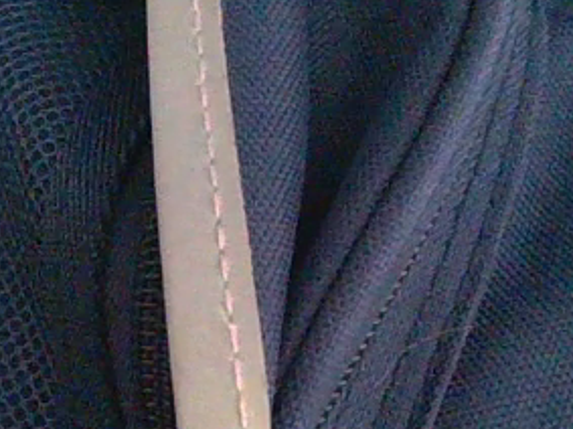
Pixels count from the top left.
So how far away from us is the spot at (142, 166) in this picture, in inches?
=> 4.2 in.
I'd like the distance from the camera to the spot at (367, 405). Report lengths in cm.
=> 9.7 cm.
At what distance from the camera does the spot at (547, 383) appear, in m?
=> 0.110 m.
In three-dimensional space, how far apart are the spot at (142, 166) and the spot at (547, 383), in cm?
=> 6.2 cm.
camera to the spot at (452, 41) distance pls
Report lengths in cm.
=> 11.1 cm.
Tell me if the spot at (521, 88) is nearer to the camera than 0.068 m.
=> No.
